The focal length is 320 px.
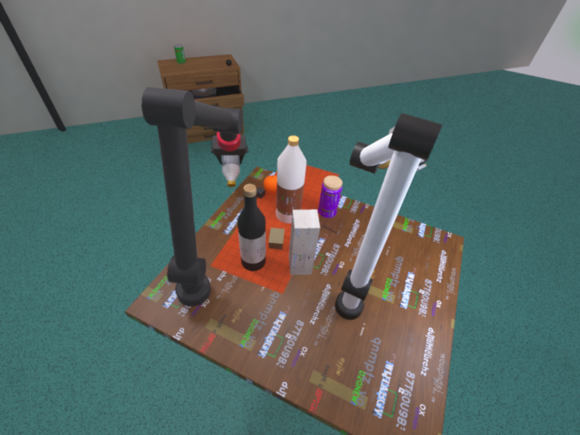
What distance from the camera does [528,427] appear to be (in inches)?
55.11

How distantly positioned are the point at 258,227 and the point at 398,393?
52.2 cm

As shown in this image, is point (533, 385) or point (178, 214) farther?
point (533, 385)

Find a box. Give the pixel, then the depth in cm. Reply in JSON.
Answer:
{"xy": [303, 241], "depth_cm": 84.7}

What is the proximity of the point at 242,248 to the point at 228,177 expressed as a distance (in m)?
0.348

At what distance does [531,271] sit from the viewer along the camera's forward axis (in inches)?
78.17

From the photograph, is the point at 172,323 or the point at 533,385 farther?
the point at 533,385

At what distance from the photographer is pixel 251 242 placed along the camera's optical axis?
865mm

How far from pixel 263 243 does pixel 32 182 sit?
2.283 metres

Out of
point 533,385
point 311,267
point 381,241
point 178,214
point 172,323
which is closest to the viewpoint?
point 381,241

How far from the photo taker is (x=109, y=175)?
2.395 meters

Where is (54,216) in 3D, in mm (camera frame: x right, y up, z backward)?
(-1539, 7, -2087)

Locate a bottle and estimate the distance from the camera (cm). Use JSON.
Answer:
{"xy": [251, 232], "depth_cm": 83.4}

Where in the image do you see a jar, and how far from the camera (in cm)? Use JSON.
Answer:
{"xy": [330, 196], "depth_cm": 105.3}

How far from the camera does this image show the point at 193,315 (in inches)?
33.78

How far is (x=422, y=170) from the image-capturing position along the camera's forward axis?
2645 millimetres

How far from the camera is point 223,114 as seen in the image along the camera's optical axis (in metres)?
0.835

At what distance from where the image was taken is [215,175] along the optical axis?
8.051 feet

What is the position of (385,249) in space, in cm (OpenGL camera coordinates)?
(31.4, -10.4, -105.2)

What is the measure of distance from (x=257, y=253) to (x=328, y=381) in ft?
1.226
